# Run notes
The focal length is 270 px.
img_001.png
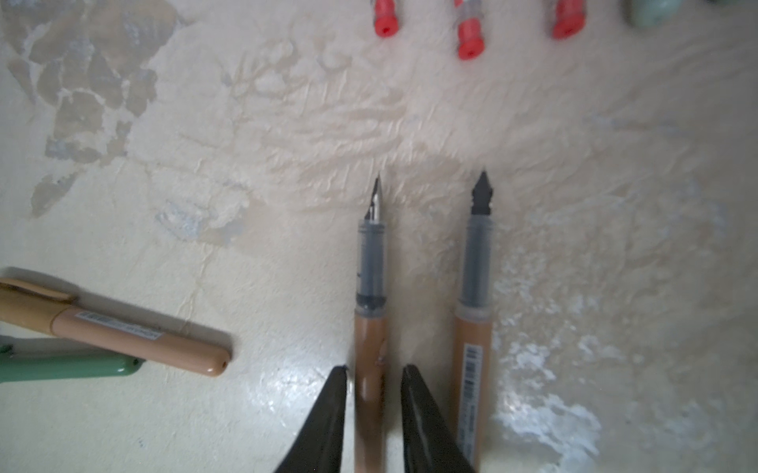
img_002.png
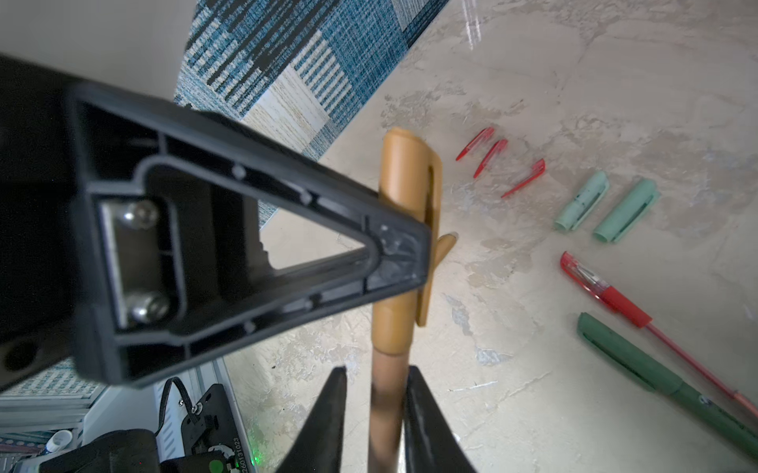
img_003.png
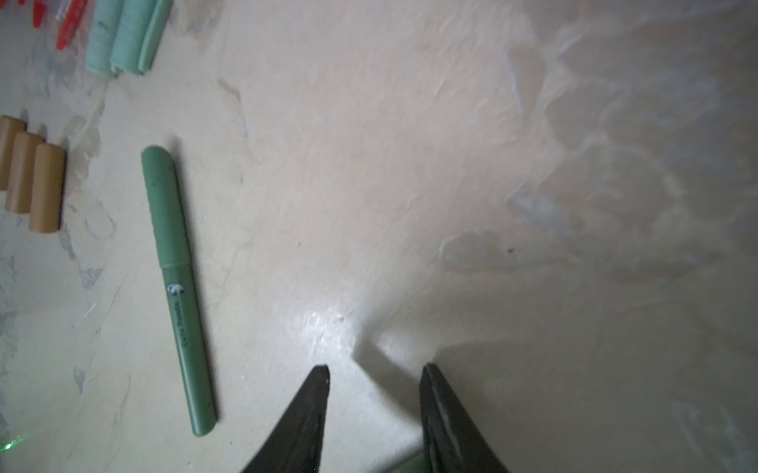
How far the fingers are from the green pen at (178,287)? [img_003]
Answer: approximately 10.7 centimeters
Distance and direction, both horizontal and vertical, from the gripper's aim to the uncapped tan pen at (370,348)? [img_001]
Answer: left: 0.0 centimeters / up: 1.4 centimeters
